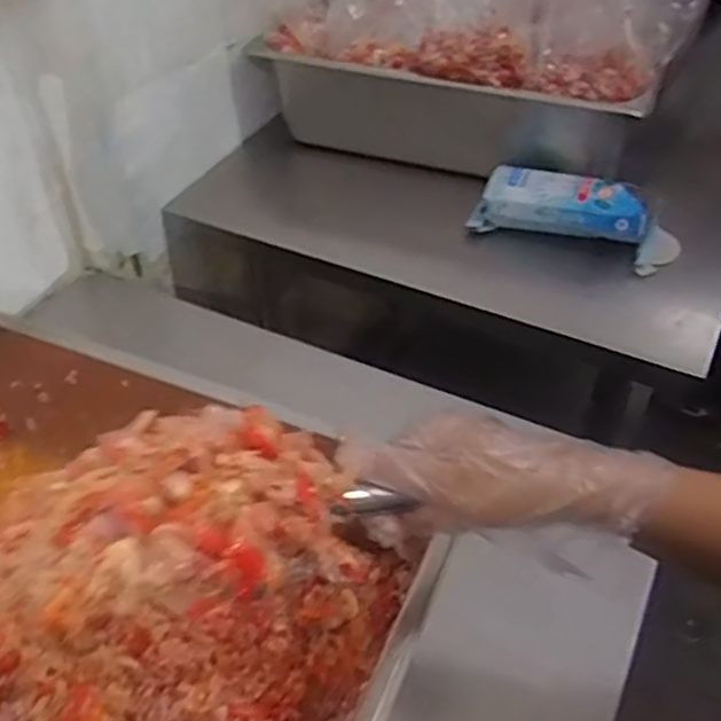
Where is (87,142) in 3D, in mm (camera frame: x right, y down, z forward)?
(-307, -245, 882)

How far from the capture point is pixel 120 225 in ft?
3.28

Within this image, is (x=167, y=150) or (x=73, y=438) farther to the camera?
(x=167, y=150)

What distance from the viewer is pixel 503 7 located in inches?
39.85

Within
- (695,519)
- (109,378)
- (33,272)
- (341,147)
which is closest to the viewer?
(695,519)

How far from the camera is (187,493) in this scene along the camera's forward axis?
34.0cm

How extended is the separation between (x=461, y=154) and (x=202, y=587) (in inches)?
33.14

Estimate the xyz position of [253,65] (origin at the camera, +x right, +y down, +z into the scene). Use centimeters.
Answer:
(-15.6, -43.1, 113.7)

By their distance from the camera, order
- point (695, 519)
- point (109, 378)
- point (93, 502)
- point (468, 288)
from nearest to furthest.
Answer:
1. point (93, 502)
2. point (695, 519)
3. point (109, 378)
4. point (468, 288)

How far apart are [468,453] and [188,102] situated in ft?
2.74

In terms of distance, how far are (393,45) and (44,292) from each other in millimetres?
544

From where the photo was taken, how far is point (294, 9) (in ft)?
3.72

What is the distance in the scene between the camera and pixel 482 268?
39.13 inches

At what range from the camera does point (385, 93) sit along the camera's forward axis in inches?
40.19

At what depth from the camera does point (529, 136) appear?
990 mm

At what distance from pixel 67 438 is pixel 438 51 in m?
0.64

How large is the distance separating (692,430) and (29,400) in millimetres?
1545

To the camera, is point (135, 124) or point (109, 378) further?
point (135, 124)

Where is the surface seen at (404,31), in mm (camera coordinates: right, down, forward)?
(58, -434, 1020)

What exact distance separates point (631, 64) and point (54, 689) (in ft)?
2.86

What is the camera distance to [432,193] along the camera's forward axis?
1.09 m

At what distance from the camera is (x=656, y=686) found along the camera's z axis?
4.468 ft

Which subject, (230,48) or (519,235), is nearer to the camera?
(519,235)
